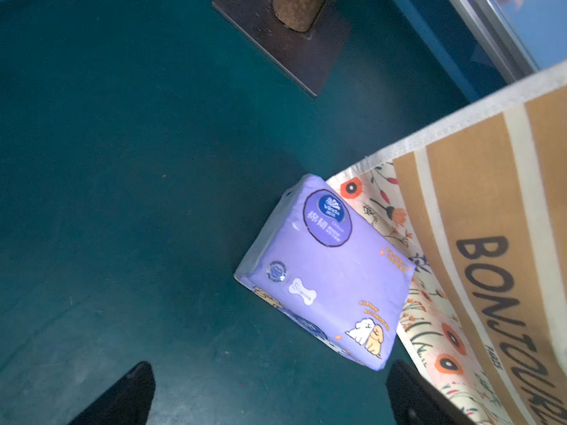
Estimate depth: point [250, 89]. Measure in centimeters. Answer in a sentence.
From where the picture was taken, point [250, 89] is about 25 cm away.

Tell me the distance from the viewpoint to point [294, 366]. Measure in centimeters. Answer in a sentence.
From the viewpoint of this photo, point [294, 366] is 22 cm away.

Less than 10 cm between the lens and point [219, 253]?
no

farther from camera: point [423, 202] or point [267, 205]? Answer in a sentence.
Checking point [423, 202] against point [267, 205], the farther from the camera turns out to be point [267, 205].

